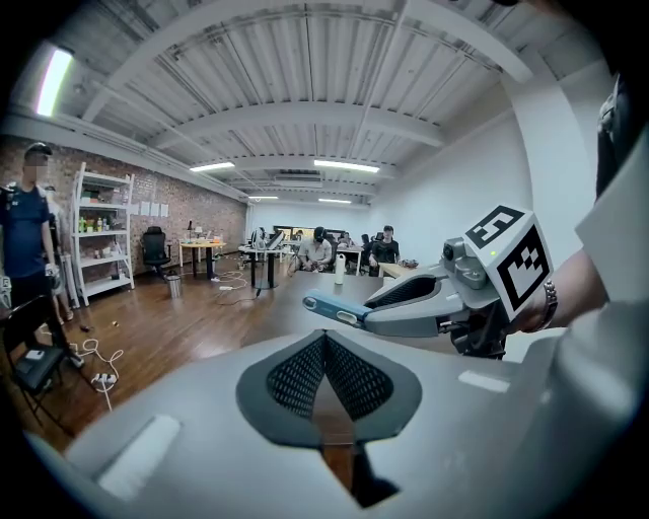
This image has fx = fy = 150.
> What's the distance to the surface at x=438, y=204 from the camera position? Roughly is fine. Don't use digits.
two hundred fourteen centimetres
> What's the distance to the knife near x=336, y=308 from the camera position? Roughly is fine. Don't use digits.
seventeen centimetres
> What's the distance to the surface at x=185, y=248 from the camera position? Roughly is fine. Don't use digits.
three hundred forty-nine centimetres
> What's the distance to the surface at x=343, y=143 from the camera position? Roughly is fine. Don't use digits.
two hundred seventy-three centimetres
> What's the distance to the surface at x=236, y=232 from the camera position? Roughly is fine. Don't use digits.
six hundred seventeen centimetres
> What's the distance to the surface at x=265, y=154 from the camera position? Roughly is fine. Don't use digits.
three hundred twenty-six centimetres
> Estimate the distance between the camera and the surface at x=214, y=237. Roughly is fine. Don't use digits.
three hundred thirteen centimetres
